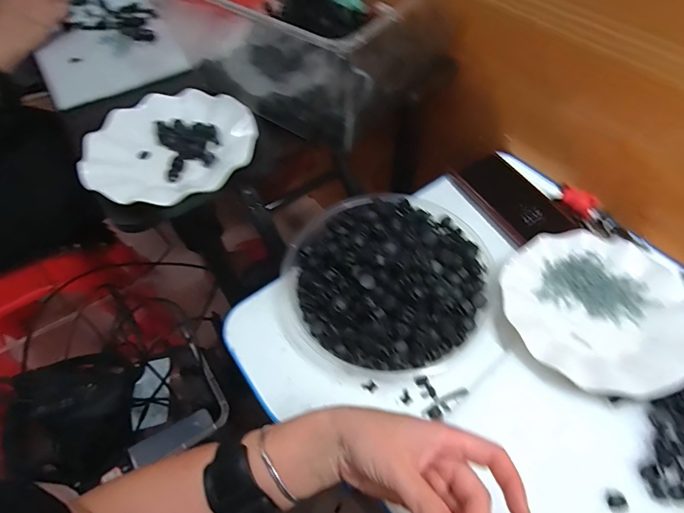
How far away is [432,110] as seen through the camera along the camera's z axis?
58.8 centimetres

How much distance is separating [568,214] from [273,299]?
398 millimetres

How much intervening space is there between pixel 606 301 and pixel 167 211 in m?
0.48

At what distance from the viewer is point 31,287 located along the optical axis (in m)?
0.76

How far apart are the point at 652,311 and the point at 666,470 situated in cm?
15.2

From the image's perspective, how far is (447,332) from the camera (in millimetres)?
403

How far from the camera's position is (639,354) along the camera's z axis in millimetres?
391

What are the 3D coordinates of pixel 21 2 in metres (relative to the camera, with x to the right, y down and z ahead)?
(-0.481, -0.381, 0.593)

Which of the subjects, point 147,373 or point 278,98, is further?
point 147,373

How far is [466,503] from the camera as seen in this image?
257 mm

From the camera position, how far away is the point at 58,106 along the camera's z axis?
0.51 metres

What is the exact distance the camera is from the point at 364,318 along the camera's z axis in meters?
0.42

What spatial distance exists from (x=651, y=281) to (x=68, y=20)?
2.980 feet

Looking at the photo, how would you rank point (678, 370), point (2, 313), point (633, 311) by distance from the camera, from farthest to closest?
1. point (2, 313)
2. point (633, 311)
3. point (678, 370)

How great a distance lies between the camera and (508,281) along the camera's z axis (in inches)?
17.38

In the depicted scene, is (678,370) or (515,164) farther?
(515,164)

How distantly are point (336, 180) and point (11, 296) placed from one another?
658mm

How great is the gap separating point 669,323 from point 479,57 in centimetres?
38.8

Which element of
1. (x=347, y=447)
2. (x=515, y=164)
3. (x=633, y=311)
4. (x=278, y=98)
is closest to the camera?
(x=347, y=447)

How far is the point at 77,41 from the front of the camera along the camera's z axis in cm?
61.6

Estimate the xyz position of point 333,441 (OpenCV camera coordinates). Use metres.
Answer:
(-0.006, 0.134, 0.287)

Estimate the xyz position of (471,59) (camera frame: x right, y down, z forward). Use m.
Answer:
(0.177, -0.268, 0.537)

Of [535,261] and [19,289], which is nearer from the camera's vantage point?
[535,261]
